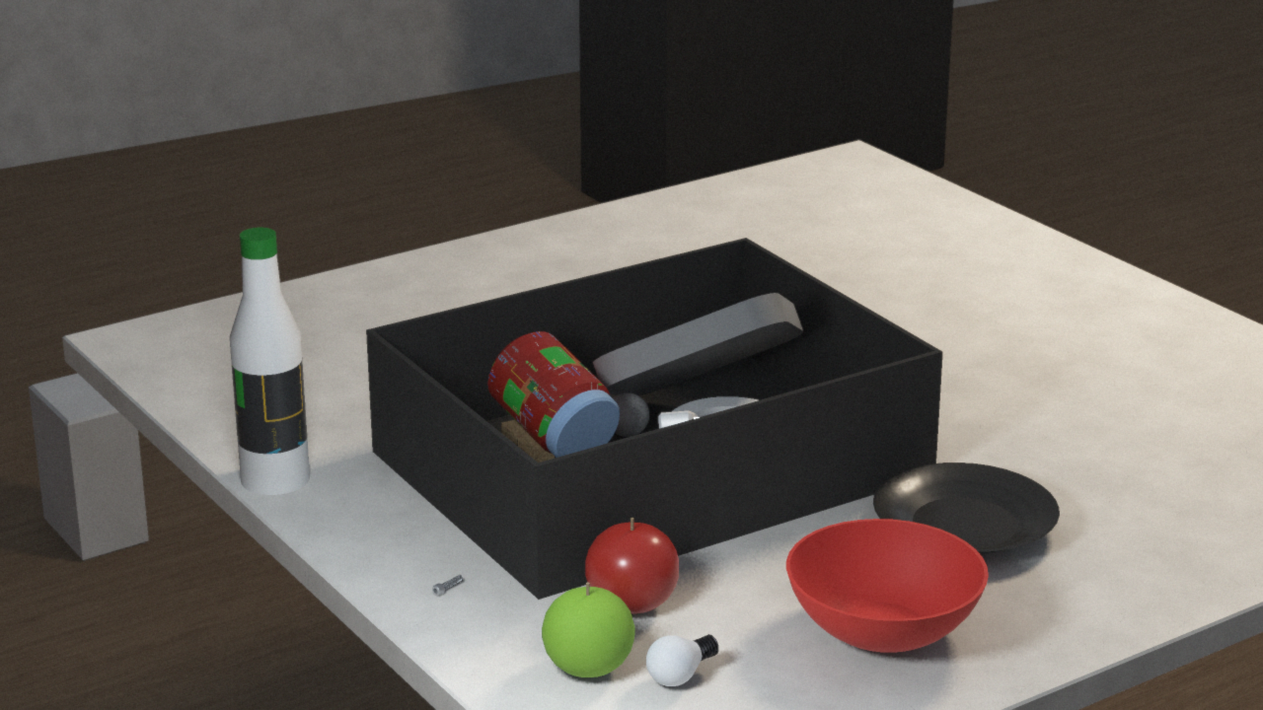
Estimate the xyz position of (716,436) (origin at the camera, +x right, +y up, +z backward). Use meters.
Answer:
(0.069, -0.066, -1.962)

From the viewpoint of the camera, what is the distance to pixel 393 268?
2532mm

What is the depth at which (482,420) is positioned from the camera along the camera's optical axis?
194.7 centimetres

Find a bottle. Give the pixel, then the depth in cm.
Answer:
(267, 376), 203.6 cm

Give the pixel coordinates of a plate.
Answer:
(970, 503)

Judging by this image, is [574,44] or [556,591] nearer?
[556,591]

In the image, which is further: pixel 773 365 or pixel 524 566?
pixel 773 365

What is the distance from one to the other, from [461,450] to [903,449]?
38.6 centimetres

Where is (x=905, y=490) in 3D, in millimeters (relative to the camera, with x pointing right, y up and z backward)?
(234, -116, -2063)

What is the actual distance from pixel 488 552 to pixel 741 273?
17.86 inches

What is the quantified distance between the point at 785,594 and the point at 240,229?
265.3cm

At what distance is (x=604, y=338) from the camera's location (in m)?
2.243

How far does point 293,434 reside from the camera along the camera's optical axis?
206.9 cm

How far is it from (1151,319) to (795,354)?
400 mm

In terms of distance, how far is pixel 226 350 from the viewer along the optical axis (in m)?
2.350

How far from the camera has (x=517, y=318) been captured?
7.156ft

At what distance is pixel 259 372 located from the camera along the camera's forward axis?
203.4 cm

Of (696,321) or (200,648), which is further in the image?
(200,648)

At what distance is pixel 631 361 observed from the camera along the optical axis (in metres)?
2.091
